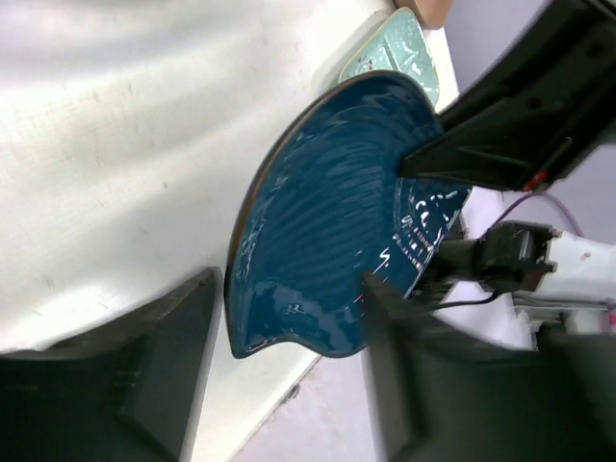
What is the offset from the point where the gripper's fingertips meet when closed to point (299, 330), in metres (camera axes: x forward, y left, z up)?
(0.043, -0.005, -0.032)

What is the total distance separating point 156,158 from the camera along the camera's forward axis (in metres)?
0.274

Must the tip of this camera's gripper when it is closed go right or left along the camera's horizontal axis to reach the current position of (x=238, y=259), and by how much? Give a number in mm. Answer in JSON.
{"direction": "left", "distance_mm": 19}

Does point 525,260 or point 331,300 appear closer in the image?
point 331,300

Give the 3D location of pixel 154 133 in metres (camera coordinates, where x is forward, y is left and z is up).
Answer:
(0.273, 0.106, 0.073)

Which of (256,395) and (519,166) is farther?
(256,395)

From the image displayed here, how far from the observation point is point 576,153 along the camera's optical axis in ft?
0.728

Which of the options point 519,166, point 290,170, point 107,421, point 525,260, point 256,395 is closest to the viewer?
point 107,421

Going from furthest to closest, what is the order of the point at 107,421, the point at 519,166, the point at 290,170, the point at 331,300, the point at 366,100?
the point at 519,166 → the point at 331,300 → the point at 366,100 → the point at 290,170 → the point at 107,421

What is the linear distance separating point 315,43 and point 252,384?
34.1cm

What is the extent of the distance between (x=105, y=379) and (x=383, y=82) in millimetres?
171

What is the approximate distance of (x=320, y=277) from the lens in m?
0.203

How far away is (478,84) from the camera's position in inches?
8.90

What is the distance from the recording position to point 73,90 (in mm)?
237

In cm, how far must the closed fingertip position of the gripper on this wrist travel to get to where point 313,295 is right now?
5.4

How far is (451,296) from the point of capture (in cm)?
61.4

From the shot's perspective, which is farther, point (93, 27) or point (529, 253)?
point (529, 253)

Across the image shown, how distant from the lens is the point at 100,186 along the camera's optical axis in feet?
0.811

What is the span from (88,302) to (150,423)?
0.621ft

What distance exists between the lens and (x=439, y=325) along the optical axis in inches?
3.47

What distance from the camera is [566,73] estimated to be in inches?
7.77

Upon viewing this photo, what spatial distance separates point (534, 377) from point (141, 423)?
0.074 m

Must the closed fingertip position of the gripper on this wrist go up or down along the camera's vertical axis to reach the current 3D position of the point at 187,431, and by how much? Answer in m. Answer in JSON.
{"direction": "down", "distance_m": 0.041}

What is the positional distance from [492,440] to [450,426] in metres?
0.012

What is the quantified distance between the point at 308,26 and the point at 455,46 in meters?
0.395

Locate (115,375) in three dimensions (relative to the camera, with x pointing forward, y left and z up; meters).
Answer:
(0.068, 0.033, -0.025)

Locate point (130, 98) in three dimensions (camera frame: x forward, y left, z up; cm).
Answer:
(26.1, 11.9, 9.5)
